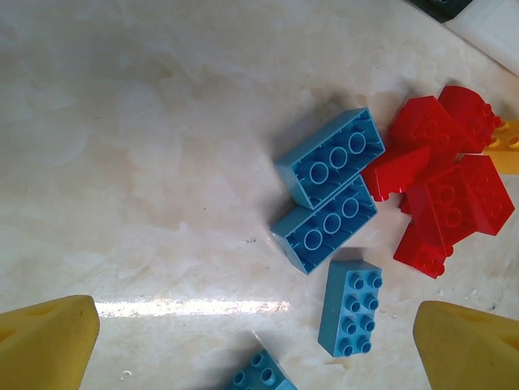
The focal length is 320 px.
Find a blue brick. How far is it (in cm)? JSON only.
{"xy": [334, 154], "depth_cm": 19.6}
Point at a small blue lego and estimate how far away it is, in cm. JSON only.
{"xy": [353, 283], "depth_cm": 21.0}
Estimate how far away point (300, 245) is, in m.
0.198
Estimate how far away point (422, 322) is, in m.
0.091
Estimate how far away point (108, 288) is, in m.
0.172
